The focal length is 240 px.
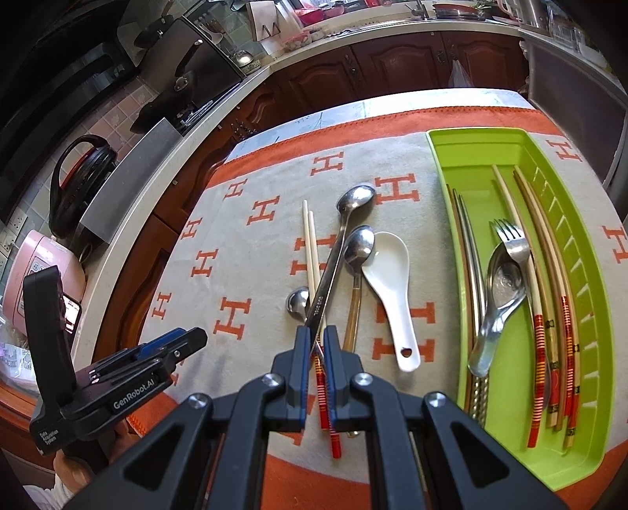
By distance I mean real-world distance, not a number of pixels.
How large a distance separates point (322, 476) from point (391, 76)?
3.691 feet

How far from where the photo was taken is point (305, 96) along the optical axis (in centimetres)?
85.6

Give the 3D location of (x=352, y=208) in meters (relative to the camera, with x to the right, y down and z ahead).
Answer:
(0.036, -0.060, 0.224)

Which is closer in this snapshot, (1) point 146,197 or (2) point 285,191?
(2) point 285,191

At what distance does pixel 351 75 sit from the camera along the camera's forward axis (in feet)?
2.38

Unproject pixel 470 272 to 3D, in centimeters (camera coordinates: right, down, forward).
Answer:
(11.8, 0.2, 15.5)

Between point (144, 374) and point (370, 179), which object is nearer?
point (144, 374)

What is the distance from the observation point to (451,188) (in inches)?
7.96

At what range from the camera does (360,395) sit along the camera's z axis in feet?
0.24

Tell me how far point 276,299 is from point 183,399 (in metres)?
0.17

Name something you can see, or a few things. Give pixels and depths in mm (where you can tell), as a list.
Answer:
- fork [512, 239]: 133 mm
- pink cooker [41, 264]
- small spoon [298, 300]: 215 mm
- long steel spoon [341, 243]: 220 mm
- black pot [82, 176]
- white ceramic spoon [387, 270]: 190 mm

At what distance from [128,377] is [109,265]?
0.36 m

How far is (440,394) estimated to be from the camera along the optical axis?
6.7cm

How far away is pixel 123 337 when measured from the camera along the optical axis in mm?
359

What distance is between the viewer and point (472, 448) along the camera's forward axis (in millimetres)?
44

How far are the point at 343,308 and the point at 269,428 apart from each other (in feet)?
0.45

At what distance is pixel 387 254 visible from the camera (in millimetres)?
197

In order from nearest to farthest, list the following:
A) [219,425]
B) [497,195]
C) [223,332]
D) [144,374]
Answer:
[219,425] → [144,374] → [497,195] → [223,332]
